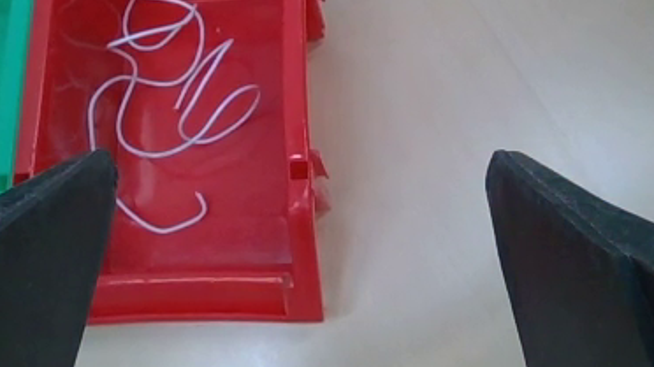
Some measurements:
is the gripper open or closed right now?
the gripper is open.
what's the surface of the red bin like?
smooth and shiny
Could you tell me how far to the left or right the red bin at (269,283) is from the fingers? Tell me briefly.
Approximately 1.7 centimetres to the left.
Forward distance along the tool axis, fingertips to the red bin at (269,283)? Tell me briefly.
That'd be 3.5 centimetres.
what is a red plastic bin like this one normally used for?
storing small items
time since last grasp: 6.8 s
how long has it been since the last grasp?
6.8 s
